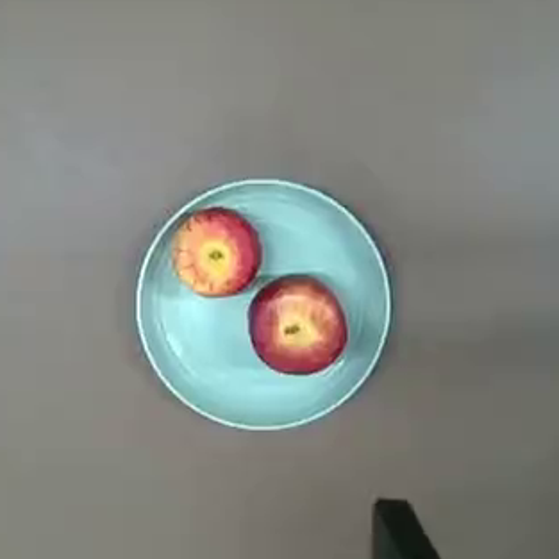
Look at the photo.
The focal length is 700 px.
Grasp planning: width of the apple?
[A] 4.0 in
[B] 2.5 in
B
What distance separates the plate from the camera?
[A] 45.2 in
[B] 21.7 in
B
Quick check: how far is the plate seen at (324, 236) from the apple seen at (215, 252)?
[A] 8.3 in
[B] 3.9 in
B
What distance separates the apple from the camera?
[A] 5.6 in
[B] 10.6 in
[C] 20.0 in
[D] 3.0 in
C
